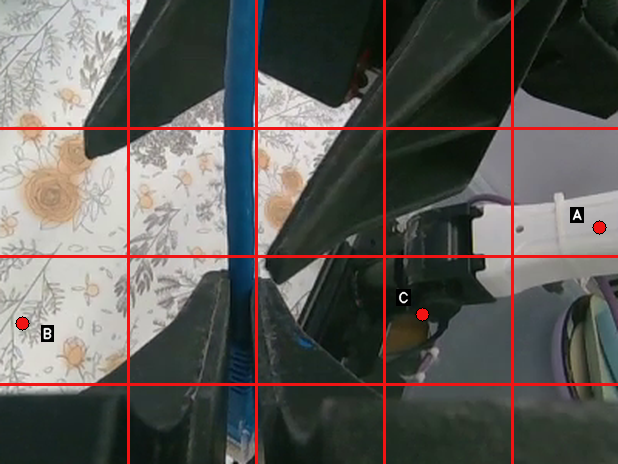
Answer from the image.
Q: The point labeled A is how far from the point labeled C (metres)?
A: 0.158 metres
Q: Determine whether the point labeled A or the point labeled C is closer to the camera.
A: The point labeled A
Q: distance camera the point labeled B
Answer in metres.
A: 0.395 metres
